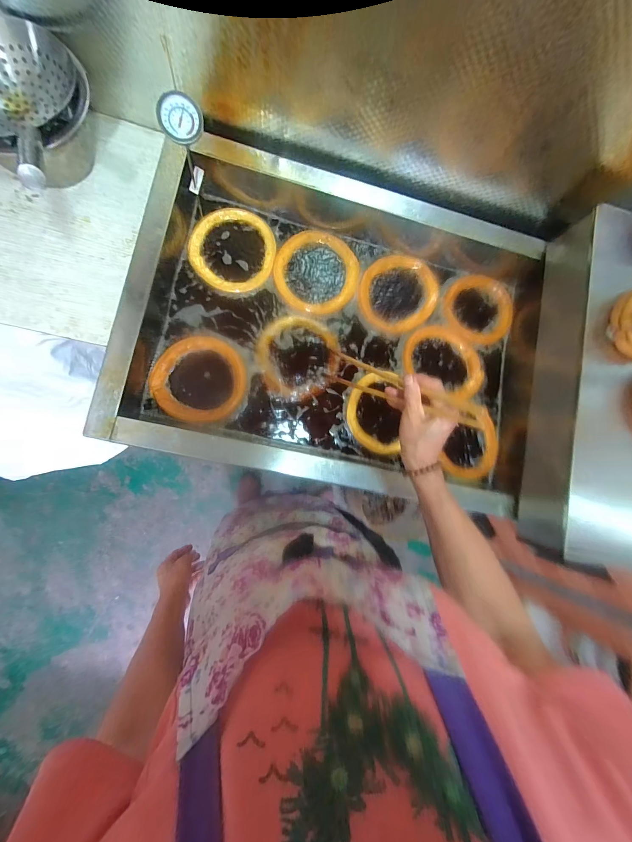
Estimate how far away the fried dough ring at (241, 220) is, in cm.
65.0
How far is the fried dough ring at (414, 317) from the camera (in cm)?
68.9
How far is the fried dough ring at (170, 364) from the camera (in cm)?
60.8
